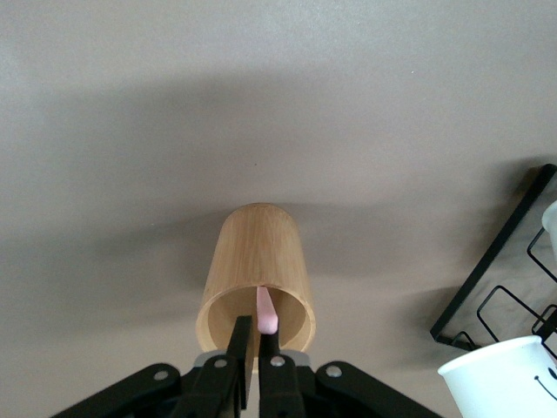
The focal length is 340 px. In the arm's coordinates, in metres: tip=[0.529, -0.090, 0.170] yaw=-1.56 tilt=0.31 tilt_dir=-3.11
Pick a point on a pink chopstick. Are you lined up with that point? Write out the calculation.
Pink chopstick: pixel (266, 313)
Going straight down, the gripper lands at: (260, 299)
Error right in the picture ~ 0.004 m
Error up in the picture ~ 0.011 m (as if seen from straight overhead; perspective puts the point's pixel below the landing spot)
Picture right, in the arm's axes = (cos(yaw), sin(yaw)) = (cos(-1.56), sin(-1.56)) = (0.011, -1.000)
Picture up, in the arm's axes = (-sin(yaw), cos(yaw)) = (1.000, 0.011)
Move = error right * picture right + error up * picture up = 0.004 * (0.011, -1.000) + 0.011 * (1.000, 0.011) = (0.011, -0.004) m
Goal = tip + move = (0.529, -0.090) + (0.011, -0.004) = (0.540, -0.094) m
Length of the move = sqrt(0.011**2 + (-0.004)**2) = 0.012 m
Lined up (within 0.02 m)? 0.012 < 0.02, so yes
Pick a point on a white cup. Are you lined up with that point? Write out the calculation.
White cup: pixel (510, 380)
Going straight down, the gripper lands at: (260, 299)
Error right in the picture ~ 0.197 m
Error up in the picture ~ -0.117 m
Picture right, in the arm's axes = (cos(yaw), sin(yaw)) = (cos(-1.56), sin(-1.56)) = (0.011, -1.000)
Picture up, in the arm's axes = (-sin(yaw), cos(yaw)) = (1.000, 0.011)
Move = error right * picture right + error up * picture up = 0.197 * (0.011, -1.000) + (-0.117) * (1.000, 0.011) = (-0.115, -0.198) m
Goal = tip + move = (0.529, -0.090) + (-0.115, -0.198) = (0.414, -0.288) m
Length of the move = sqrt((-0.115)**2 + (-0.198)**2) = 0.229 m
Lined up (within 0.02 m)? 0.229 >= 0.02, so no
